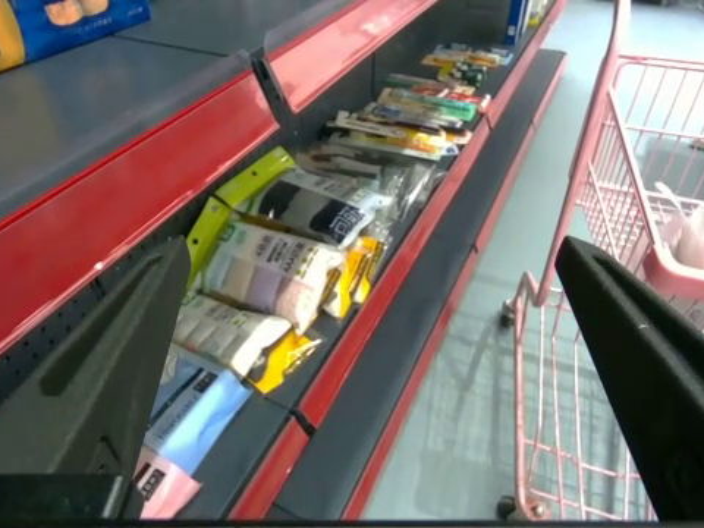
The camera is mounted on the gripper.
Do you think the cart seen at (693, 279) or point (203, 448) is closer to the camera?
cart seen at (693, 279)
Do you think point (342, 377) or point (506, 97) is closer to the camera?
point (342, 377)
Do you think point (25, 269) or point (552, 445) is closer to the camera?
point (25, 269)
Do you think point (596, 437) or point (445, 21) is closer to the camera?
point (596, 437)
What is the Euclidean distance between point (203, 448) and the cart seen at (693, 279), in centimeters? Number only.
51.7
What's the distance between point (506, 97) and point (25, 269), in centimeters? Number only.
123.3
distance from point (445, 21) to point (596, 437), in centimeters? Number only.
125.0
